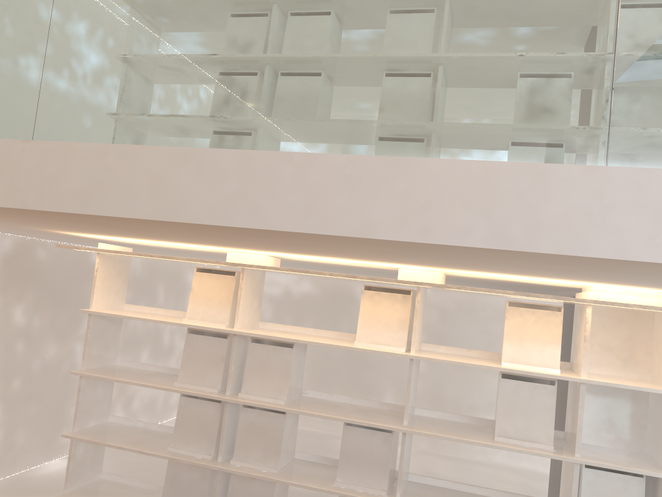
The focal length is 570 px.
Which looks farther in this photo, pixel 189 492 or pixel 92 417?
pixel 92 417

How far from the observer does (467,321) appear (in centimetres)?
659

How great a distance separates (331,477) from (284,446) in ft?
0.91

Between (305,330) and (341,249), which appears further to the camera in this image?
(305,330)

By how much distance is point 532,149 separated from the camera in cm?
153

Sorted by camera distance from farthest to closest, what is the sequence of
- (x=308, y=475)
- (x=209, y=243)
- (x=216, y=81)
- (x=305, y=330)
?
(x=305, y=330), (x=308, y=475), (x=209, y=243), (x=216, y=81)

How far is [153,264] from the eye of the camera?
6002mm

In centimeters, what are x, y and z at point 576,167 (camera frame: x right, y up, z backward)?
(60, 20, -139)

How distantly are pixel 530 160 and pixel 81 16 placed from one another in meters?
1.56

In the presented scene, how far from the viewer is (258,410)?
2890 mm

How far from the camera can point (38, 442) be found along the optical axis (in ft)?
15.2

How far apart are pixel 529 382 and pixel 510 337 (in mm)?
215

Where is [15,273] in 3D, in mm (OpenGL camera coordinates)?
(-2347, -185, -4269)

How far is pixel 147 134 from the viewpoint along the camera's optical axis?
6.06 feet

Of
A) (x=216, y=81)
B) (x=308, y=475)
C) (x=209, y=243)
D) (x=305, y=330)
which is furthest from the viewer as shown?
(x=305, y=330)

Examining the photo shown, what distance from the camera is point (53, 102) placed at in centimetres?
196

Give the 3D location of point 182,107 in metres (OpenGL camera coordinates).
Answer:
(-0.47, 0.45, -1.82)

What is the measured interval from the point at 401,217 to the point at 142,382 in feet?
6.59

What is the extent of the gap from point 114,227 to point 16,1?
2.84 feet

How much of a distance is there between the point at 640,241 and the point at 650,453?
5.48 ft

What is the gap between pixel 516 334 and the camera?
8.51ft

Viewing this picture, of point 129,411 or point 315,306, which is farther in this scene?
point 315,306

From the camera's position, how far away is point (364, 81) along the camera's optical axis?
5.49ft
